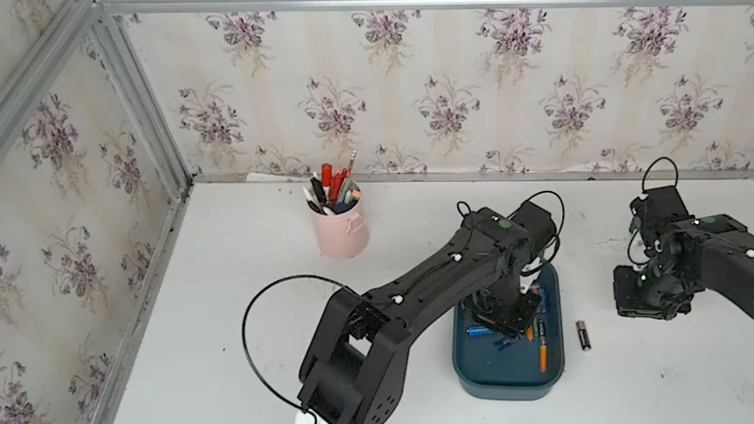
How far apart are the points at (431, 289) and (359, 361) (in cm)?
10.4
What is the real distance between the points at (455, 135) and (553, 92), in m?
0.202
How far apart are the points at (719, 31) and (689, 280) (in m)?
0.554
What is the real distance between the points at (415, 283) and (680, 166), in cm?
80.3
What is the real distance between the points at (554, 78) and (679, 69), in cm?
21.9
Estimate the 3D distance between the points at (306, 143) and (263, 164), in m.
0.112
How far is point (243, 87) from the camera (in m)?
1.104
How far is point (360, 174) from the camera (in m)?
1.261
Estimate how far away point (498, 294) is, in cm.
82.9
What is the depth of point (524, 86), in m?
1.125
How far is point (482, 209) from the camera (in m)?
0.774
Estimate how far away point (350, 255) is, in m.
1.101
